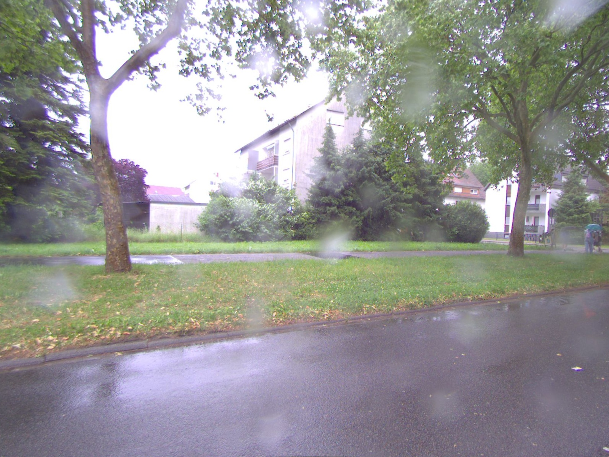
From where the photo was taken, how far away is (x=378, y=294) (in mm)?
7211

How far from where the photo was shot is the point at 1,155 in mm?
16936

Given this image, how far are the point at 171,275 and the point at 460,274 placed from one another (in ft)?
24.0

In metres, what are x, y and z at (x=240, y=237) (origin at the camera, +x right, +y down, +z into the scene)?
(-4.18, 0.56, 24.70)

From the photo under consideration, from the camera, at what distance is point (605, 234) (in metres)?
47.0

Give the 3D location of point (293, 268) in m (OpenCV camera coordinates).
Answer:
(-0.29, 1.00, 9.75)

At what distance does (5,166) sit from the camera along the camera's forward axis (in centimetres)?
1707

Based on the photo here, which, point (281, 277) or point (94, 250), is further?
point (94, 250)

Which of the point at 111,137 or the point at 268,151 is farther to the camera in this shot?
the point at 268,151

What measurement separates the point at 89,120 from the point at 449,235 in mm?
32350

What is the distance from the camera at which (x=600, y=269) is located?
487 inches

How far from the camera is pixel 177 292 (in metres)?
6.46

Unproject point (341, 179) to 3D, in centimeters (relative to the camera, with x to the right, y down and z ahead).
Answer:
(299, -381, 3028)

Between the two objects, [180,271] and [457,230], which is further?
[457,230]

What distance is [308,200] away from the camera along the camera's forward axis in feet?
99.1

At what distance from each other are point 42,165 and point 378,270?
1777 centimetres

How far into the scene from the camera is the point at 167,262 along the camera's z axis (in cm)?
971

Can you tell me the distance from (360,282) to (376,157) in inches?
966

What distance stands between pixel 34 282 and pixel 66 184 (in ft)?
45.7

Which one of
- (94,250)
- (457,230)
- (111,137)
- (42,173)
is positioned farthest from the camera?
(457,230)

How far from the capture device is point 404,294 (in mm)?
7187

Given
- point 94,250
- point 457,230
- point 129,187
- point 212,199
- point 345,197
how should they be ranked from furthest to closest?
point 129,187, point 457,230, point 345,197, point 212,199, point 94,250

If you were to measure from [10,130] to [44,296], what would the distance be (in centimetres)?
1593
